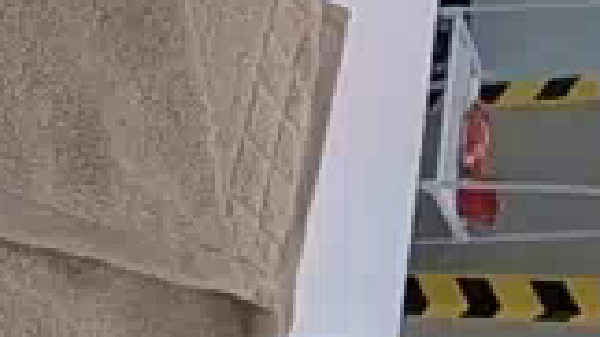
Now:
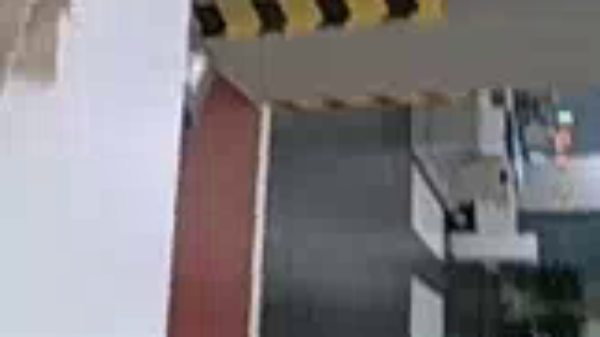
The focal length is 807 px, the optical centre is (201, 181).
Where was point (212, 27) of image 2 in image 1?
hidden
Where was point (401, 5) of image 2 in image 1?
[557, 304]
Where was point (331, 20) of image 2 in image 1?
[478, 311]
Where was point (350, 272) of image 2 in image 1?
out of view
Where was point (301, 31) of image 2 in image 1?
[444, 317]
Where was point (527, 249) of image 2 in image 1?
out of view
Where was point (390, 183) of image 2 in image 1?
out of view
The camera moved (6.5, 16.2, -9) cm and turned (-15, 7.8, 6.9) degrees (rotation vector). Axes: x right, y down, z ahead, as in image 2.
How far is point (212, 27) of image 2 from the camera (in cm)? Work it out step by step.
Match in image 1: hidden, so can't triangulate
Estimated depth ~ 243.3 cm
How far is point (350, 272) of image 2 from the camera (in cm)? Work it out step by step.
Match in image 1: out of view, so can't triangulate
Estimated depth ~ 470.3 cm
